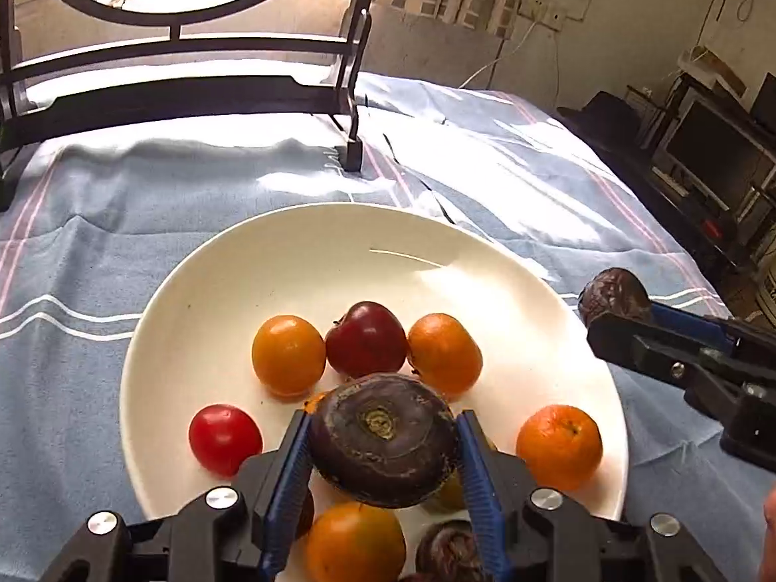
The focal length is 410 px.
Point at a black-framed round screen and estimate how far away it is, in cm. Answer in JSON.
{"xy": [176, 84], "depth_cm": 29.4}
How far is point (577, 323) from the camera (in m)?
0.240
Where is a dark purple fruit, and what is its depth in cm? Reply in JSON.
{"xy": [385, 440], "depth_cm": 10.4}
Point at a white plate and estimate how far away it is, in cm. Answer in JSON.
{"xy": [269, 257], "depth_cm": 23.0}
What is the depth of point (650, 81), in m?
1.113
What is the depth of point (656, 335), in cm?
12.1
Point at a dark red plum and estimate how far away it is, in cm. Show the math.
Position in the image: (365, 338)
Opposite edges: (325, 345), (404, 332)
Apparent size = √((404 − 325)² + (345 − 332)²) = 80 px
Actual size ≈ 3.8 cm
Distance = focal length × actual size ÷ apparent size = 410 × 3.8 ÷ 80 = 19.5 cm
